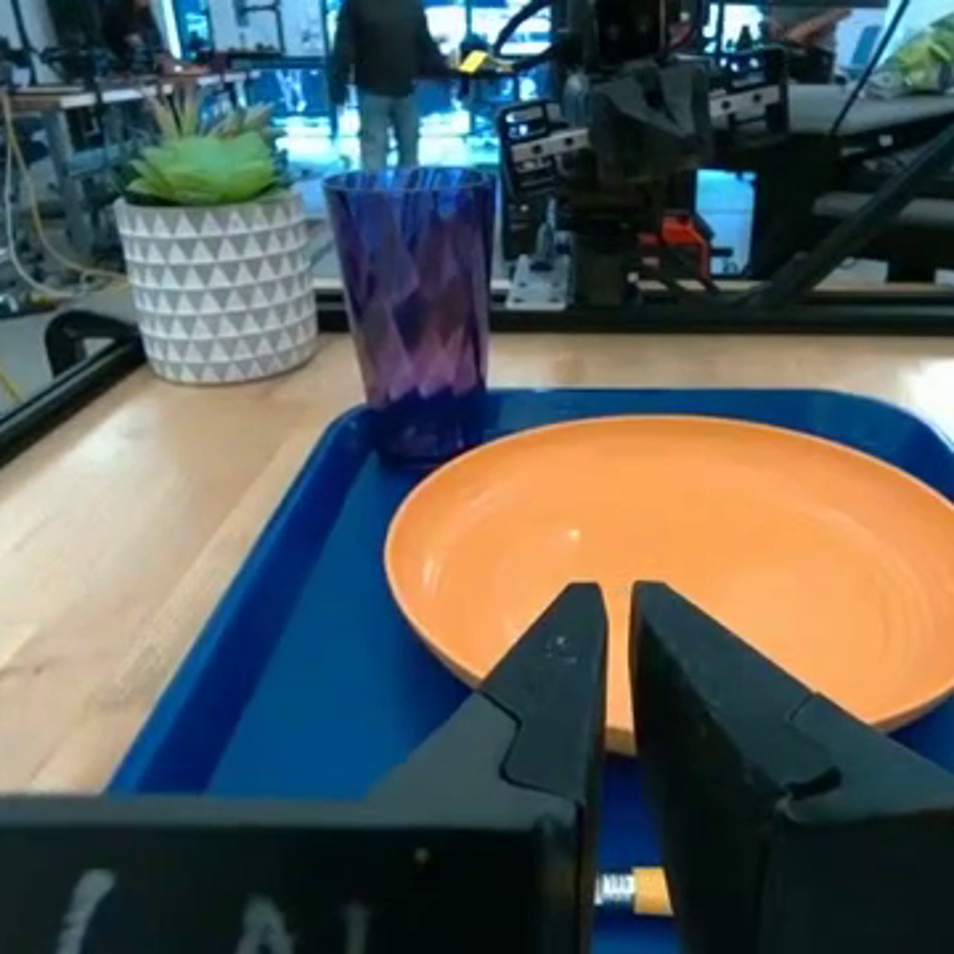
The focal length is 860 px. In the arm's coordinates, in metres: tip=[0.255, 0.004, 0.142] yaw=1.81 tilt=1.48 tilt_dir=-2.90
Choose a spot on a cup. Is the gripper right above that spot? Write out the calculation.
Cup: at (409, 213)
Going straight down, the gripper lands: below the picture
Error right in the picture: about -0.078 m
Error up in the picture: about 0.358 m
Picture right, in the arm's axes = (cos(yaw), sin(yaw)) = (cos(1.81), sin(1.81)) = (-0.237, 0.972)
Picture up, in the arm's axes = (-sin(yaw), cos(yaw)) = (-0.972, -0.237)
Move = error right * picture right + error up * picture up = -0.078 * (-0.237, 0.972) + 0.358 * (-0.972, -0.237) = (-0.329, -0.161) m
Goal = tip + move = (0.255, 0.004) + (-0.329, -0.161) = (-0.074, -0.157) m
Length of the move = sqrt((-0.329)^2 + (-0.161)^2) = 0.366 m
Lined up (within 0.02 m)? 0.366 >= 0.02, so no
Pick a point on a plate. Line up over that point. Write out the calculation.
Plate: at (743, 512)
Going straight down, the gripper lands: below the picture
Error right in the picture: about 0.090 m
Error up in the picture: about 0.309 m
Picture right, in the arm's axes = (cos(yaw), sin(yaw)) = (cos(1.81), sin(1.81)) = (-0.237, 0.972)
Picture up, in the arm's axes = (-sin(yaw), cos(yaw)) = (-0.972, -0.237)
Move = error right * picture right + error up * picture up = 0.090 * (-0.237, 0.972) + 0.309 * (-0.972, -0.237) = (-0.322, 0.014) m
Goal = tip + move = (0.255, 0.004) + (-0.322, 0.014) = (-0.067, 0.018) m
Length of the move = sqrt((-0.322)^2 + 0.014^2) = 0.322 m
Already lined up (within 0.02 m)? 0.322 >= 0.02, so no
